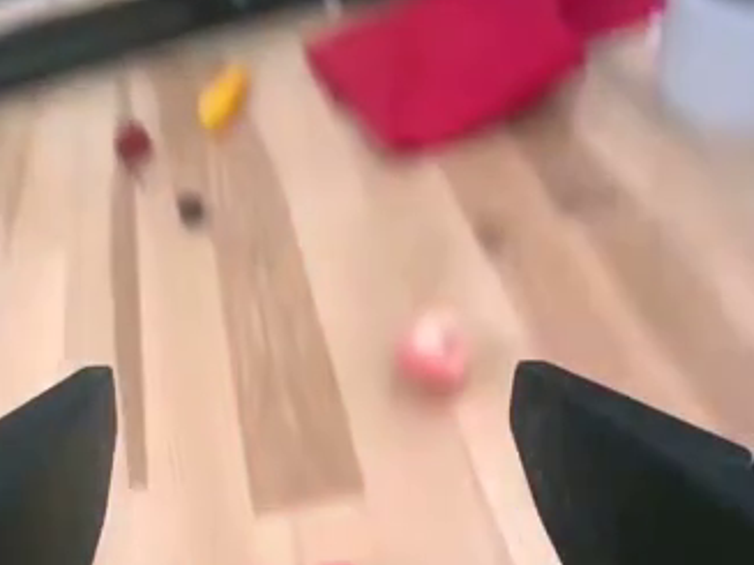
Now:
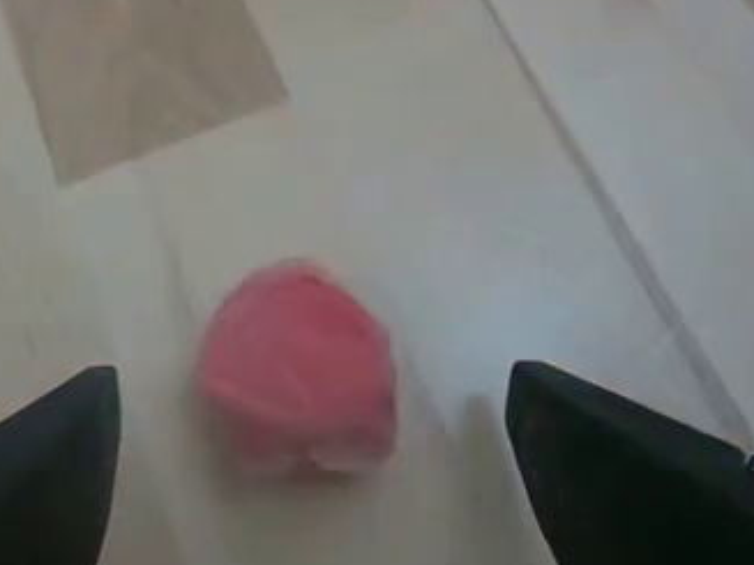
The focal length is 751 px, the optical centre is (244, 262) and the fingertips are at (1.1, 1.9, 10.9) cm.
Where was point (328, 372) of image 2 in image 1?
out of view
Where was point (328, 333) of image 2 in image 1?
out of view
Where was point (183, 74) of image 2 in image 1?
[318, 469]
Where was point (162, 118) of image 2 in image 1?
[305, 489]
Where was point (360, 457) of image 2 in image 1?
out of view
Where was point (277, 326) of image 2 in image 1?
out of view
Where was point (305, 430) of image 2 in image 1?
out of view
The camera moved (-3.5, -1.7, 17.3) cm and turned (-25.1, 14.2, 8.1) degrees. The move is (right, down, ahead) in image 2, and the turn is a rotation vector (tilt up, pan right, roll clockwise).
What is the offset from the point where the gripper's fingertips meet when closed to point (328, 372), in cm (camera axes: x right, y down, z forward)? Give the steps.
Same point in image 1: out of view, so can't triangulate
Depth ≈ 10.5 cm
Right of the camera = (x − centre x) × depth ÷ focal length = (328 − 244) × 10.5 ÷ 751 = 1.2 cm
Down from the camera = (y − centre y) × depth ÷ focal length = (372 − 262) × 10.5 ÷ 751 = 1.5 cm
From the fingertips = (right, down, depth) − fingertips = (1.2, 1.5, 10.5) − (1.1, 1.9, 10.9) = (0.1, -0.4, -0.4) cm
Between the fingers? yes
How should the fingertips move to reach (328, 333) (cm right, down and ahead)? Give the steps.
Same point in image 1: out of view, so can't triangulate
Depth ≈ 10.7 cm
Right of the camera = (x − centre x) × depth ÷ focal length = (328 − 244) × 10.7 ÷ 751 = 1.2 cm
Down from the camera = (y − centre y) × depth ÷ focal length = (333 − 262) × 10.7 ÷ 751 = 1.0 cm
From the fingertips = (right, down, depth) − fingertips = (1.2, 1.0, 10.7) − (1.1, 1.9, 10.9) = (0.1, -0.9, -0.2) cm
Between the fingers? yes
